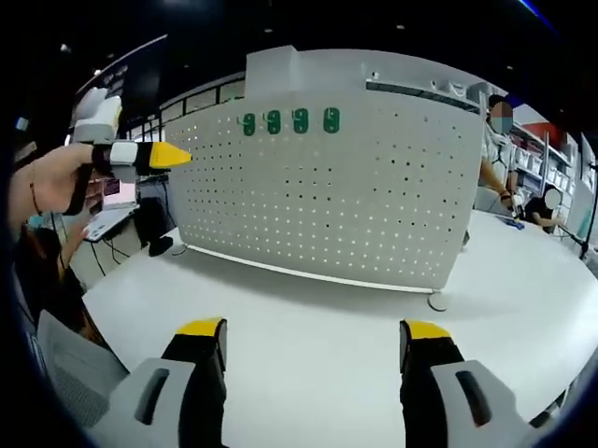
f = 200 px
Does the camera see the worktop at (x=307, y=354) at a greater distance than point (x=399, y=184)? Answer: no
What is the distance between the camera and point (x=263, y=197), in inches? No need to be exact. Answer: 15 in
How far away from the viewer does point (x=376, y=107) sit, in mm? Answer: 256 mm
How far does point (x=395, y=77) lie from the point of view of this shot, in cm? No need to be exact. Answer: 191 cm
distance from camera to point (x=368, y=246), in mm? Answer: 359 mm
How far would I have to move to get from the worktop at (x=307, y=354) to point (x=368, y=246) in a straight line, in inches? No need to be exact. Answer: 9 in
